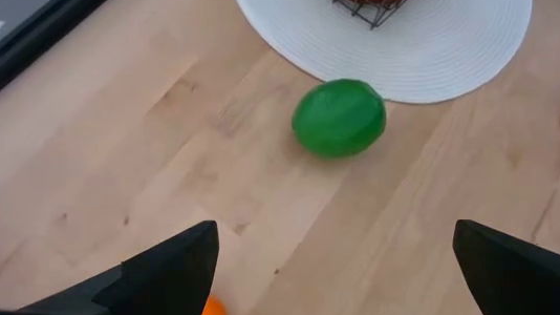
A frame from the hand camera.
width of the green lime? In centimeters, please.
7.6 cm.
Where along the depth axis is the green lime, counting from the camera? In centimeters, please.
28.1 cm.
